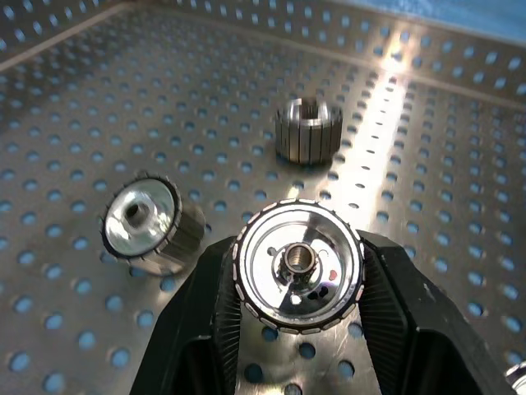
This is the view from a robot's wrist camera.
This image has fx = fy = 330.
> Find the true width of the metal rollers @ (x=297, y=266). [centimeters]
Looks like 4 centimeters.
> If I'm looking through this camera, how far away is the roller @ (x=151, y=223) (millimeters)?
Roughly 128 millimeters.
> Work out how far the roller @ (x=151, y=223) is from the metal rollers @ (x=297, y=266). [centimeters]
Roughly 6 centimeters in a straight line.
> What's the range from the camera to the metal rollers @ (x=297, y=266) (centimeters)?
Close to 10 centimeters.
